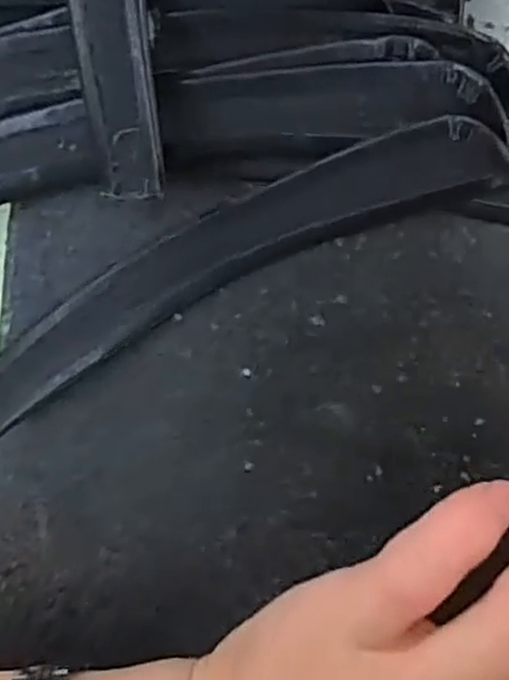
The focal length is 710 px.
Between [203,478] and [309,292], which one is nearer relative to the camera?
[309,292]

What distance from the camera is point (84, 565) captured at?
23.4 cm

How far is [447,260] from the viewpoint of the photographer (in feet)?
0.63

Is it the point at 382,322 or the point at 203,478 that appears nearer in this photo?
the point at 382,322

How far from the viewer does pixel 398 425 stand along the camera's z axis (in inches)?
8.09

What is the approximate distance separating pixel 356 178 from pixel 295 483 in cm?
9.0

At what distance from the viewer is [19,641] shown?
0.799 feet

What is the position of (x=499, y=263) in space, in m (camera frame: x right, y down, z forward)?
(0.067, -0.021, 0.188)

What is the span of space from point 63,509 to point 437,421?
11.4 cm

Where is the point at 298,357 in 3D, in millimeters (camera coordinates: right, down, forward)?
(13, 4, 204)

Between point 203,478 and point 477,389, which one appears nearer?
point 477,389

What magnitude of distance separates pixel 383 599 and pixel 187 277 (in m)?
0.10

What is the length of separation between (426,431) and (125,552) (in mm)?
98

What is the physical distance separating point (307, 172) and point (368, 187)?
0.02 metres

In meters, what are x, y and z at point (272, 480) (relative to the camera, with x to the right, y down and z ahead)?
(0.006, 0.039, 0.216)

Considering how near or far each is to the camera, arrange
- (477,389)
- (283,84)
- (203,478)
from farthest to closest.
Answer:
(203,478), (477,389), (283,84)

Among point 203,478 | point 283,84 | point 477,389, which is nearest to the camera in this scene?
point 283,84

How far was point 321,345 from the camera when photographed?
20.3 cm

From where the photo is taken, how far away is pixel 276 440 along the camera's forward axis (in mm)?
213

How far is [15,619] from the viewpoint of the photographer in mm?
241

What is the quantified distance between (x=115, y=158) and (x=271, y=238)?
0.152 ft

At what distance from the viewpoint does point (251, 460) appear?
216mm

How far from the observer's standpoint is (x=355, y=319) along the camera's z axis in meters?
0.20
